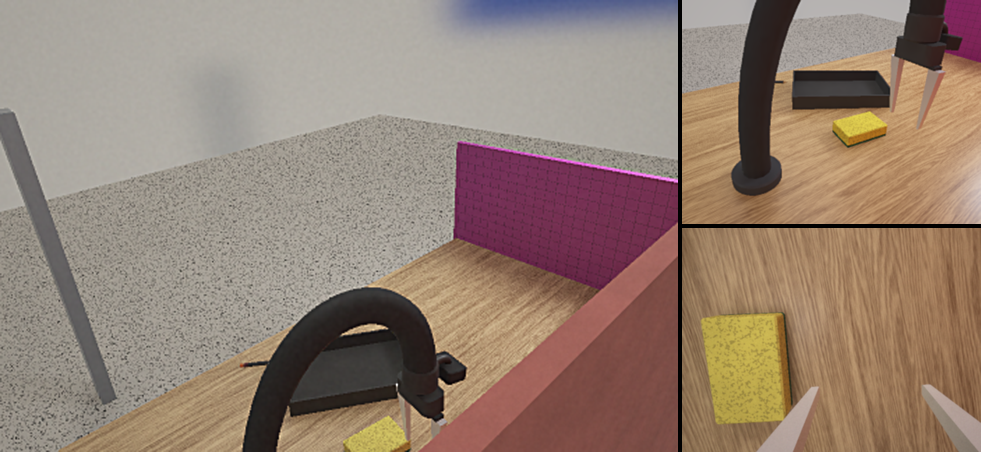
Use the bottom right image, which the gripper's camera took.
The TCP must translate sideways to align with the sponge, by eleven centimetres left.
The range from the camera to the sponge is twenty centimetres.
